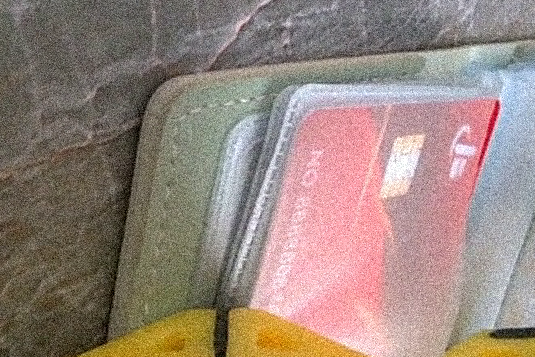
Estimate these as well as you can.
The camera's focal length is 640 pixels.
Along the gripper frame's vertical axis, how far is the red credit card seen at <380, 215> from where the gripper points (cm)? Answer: Up by 0.9 cm.
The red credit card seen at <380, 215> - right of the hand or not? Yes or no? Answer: Yes.
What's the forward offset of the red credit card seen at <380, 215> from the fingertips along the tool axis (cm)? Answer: ~1.9 cm.
